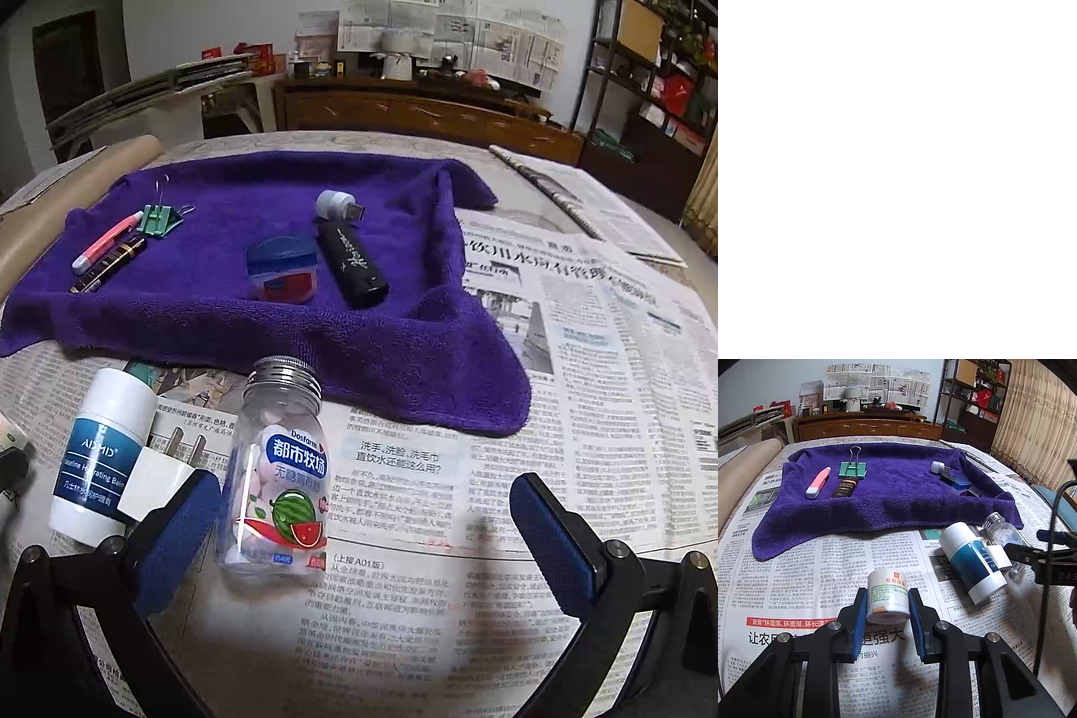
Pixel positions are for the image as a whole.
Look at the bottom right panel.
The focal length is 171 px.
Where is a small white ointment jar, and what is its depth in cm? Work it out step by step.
Location: (888, 596)
Edge pixels: (867, 596), (907, 596)
Size in the image = 907 − 867 = 40 px
Real size ≈ 2.5 cm
Distance = focal length × real size ÷ size in the image = 171 × 2.5 ÷ 40 = 10.7 cm
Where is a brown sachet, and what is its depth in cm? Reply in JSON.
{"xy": [844, 487], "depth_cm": 21.2}
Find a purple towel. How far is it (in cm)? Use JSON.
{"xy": [890, 501], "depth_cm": 16.7}
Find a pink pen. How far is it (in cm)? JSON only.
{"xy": [818, 483], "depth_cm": 21.6}
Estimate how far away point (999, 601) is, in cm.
14.3
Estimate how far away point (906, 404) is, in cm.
155.1
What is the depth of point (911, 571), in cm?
15.8
